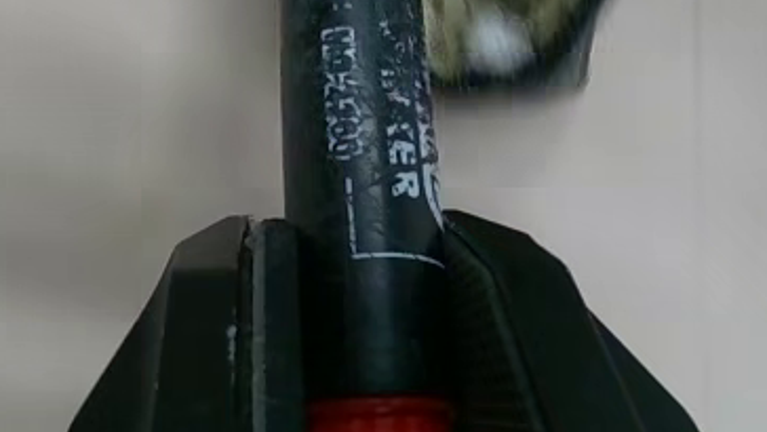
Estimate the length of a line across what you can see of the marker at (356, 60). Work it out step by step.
True span ≈ 1.7 cm
Edge pixels: (280, 65), (423, 57)
Span in pixels = sqrt((423 - 280)^2 + (65 - 57)^2) = 143 px
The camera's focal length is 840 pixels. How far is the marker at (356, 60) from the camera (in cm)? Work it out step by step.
Depth = focal length * true span / span in pixels = 840 * 1.7 / 143 = 10.0 cm
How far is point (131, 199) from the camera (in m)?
0.154
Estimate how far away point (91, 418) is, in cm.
6.5
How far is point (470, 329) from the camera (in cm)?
7.8
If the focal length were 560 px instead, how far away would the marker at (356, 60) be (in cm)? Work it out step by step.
Depth = focal length * true span / span in pixels = 560 * 1.7 / 143 = 6.7 cm
